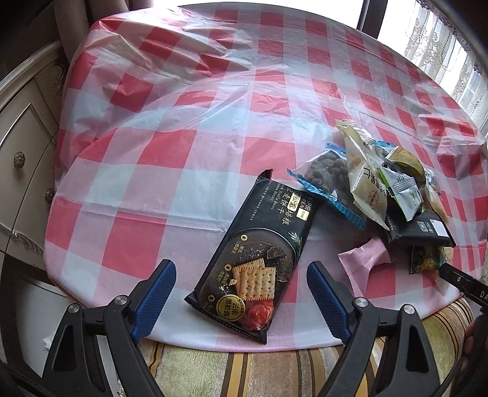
the black cracker pack aperture needed: 0.057 metres.
distance from camera to the black cracker pack: 0.128 metres.
